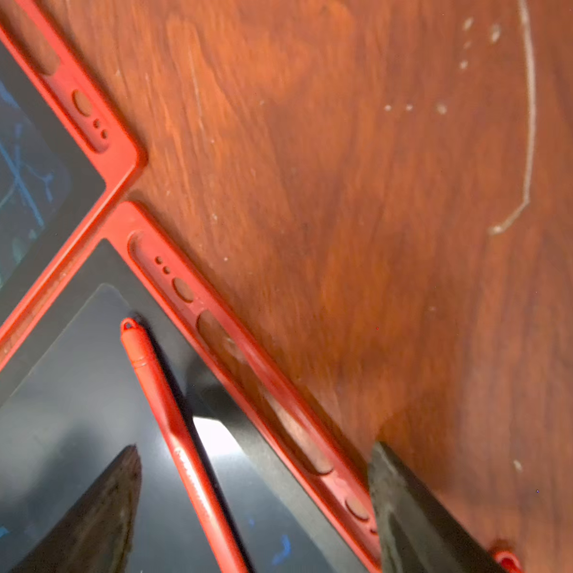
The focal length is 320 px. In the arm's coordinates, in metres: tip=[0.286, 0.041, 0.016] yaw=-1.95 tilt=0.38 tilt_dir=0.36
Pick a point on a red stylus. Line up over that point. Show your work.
Red stylus: pixel (178, 437)
Spot straight below the gripper: (266, 451)
Gap right in the image ≈ -0.029 m
Gap up in the image ≈ 0.002 m
Image right, in the arm's axes = (cos(yaw), sin(yaw)) = (cos(-1.95), sin(-1.95)) = (-0.370, -0.929)
Image up, in the arm's axes = (-sin(yaw), cos(yaw)) = (0.929, -0.370)
Move = gap right * image right + gap up * image up = -0.029 * (-0.370, -0.929) + 0.002 * (0.929, -0.370) = (0.013, 0.026) m
Target = tip + move = (0.286, 0.041) + (0.013, 0.026) = (0.299, 0.067) m
Length of the move = sqrt(0.013^2 + 0.026^2) = 0.029 m
Lined up before the move (within 0.02 m)? 0.029 >= 0.02, so no
